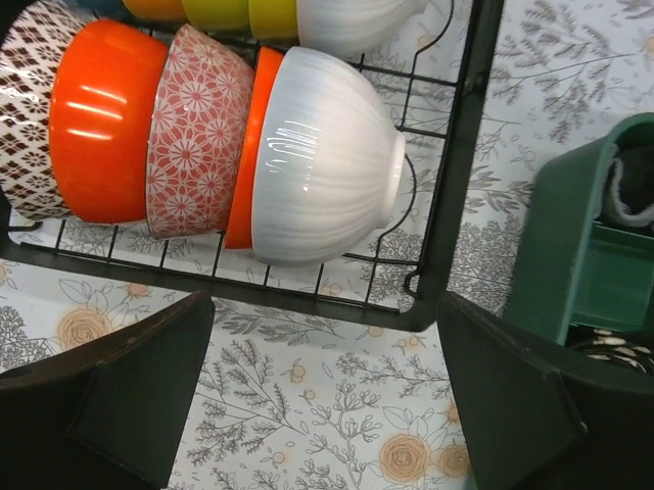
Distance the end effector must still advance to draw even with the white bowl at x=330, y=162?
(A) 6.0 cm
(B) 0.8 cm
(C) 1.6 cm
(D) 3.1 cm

(A) 6.0 cm

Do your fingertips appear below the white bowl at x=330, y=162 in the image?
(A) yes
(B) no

(A) yes

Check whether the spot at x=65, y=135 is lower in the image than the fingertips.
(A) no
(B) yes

(A) no

